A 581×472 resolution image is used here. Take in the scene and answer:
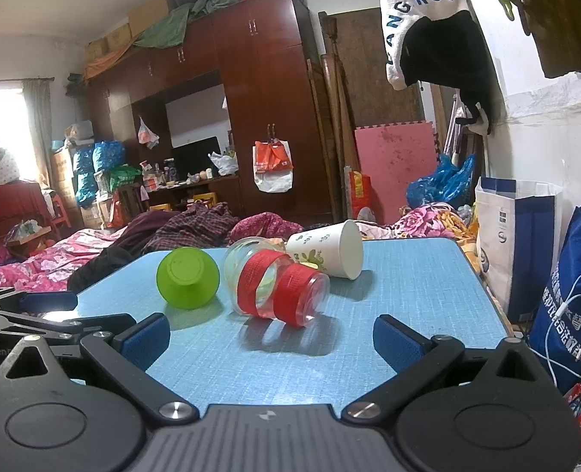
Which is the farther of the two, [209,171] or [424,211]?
[209,171]

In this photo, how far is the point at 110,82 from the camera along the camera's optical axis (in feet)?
9.684

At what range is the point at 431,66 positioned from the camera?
1.091 m

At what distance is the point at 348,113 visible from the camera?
268.1cm

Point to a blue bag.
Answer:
[576,307]

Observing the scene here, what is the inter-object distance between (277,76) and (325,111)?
19.37 inches

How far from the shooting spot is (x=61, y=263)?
148.7 cm

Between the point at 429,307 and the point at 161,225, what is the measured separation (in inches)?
54.29

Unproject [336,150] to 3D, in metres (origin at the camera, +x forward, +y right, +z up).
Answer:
(2.688, 0.396, 0.732)

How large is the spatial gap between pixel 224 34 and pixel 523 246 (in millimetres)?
2770

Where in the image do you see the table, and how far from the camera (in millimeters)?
(404, 289), 336 millimeters

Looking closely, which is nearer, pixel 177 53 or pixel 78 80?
pixel 177 53

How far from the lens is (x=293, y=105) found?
2421 mm

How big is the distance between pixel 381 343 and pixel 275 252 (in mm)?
194

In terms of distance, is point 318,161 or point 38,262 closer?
point 38,262

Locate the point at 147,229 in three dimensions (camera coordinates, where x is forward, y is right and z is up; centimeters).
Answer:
(140.9, -67.1, 3.4)

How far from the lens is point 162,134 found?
327.5 cm

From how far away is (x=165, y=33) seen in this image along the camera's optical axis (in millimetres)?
2529

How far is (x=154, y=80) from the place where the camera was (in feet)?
9.095

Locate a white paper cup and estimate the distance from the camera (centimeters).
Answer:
(329,253), 35.4 centimeters
